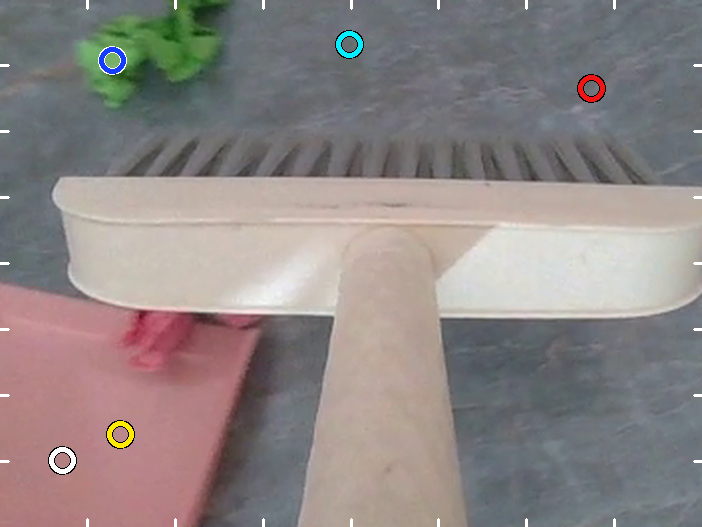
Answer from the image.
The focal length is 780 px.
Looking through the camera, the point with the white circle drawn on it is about 13.0 in away.
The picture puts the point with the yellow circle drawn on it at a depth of 13.0 in.
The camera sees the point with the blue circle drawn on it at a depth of 13.8 in.
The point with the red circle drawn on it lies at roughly 13.0 in from the camera.
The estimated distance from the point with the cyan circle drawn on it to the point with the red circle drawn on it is 4.3 in.
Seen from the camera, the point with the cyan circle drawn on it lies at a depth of 14.2 in.
